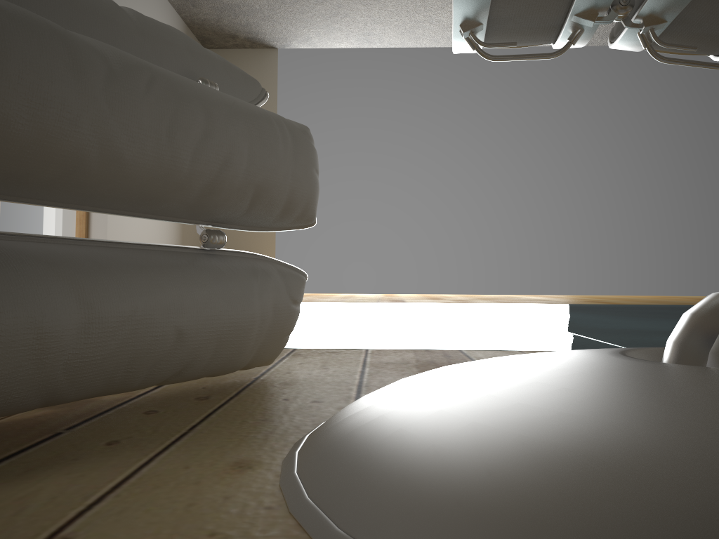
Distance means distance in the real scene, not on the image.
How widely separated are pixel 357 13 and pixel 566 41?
5.16 m

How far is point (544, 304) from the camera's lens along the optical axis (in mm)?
3252

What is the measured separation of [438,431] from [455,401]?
0.13ft

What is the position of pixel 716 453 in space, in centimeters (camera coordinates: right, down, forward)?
(14, 8, 24)

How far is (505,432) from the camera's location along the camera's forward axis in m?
0.28

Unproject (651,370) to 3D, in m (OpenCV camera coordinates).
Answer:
(0.16, 0.07, 0.35)

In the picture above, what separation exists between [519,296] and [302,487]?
5206mm

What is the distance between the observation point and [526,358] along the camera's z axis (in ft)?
1.45

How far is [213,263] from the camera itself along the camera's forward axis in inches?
24.3

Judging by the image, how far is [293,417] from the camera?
0.51 meters

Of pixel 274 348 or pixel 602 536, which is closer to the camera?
pixel 602 536

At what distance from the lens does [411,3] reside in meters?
5.21

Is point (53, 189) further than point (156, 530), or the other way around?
point (53, 189)

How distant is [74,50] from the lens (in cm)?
42

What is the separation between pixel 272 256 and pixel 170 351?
5.64 m

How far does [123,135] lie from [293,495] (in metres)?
0.28

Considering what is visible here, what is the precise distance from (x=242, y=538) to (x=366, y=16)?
18.5ft

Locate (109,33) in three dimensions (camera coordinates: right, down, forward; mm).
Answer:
(-228, -198, 566)

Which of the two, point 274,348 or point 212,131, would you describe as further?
point 274,348

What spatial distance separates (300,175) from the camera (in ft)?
2.18

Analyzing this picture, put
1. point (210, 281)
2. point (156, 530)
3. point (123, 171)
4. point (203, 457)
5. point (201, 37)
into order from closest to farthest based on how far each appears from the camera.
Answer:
point (156, 530)
point (203, 457)
point (123, 171)
point (210, 281)
point (201, 37)

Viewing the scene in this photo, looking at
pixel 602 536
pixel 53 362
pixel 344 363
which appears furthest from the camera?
pixel 344 363

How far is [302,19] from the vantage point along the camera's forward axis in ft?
18.2
